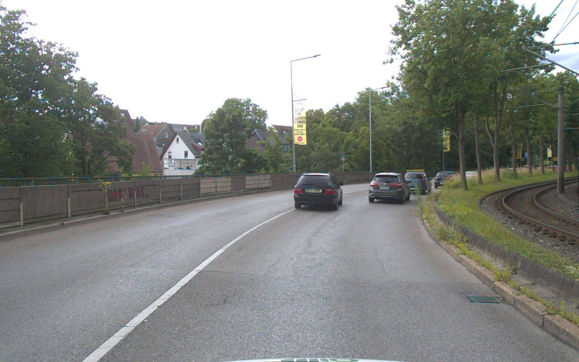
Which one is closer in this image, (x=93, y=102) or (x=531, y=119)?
(x=93, y=102)

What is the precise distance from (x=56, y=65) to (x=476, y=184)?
27443 mm

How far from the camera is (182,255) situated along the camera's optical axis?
29.8ft

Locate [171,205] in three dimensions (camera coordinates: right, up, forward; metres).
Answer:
(-4.92, -1.05, 19.55)

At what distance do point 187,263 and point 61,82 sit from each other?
58.7 feet

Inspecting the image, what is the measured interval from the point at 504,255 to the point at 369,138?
2407 inches

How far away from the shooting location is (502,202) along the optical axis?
23.1m

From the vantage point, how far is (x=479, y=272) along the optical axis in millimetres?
8003

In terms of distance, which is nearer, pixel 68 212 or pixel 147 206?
pixel 68 212

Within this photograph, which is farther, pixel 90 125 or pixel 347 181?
pixel 347 181

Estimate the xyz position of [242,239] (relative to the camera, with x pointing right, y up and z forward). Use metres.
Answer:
(-1.19, -1.37, 11.30)

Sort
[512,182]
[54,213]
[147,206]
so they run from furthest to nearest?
[512,182] > [147,206] > [54,213]

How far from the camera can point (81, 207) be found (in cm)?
1405

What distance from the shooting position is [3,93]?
1687 centimetres

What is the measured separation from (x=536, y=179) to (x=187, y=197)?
4222 cm

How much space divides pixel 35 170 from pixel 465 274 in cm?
1903

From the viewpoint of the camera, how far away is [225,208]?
19931mm

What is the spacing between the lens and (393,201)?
25752 millimetres

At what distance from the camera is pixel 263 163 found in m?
45.5

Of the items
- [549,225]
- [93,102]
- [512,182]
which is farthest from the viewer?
[512,182]

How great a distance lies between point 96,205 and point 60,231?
3039 millimetres

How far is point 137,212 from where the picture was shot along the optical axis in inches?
653

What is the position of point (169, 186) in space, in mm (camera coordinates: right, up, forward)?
(-5270, -339, 20611)
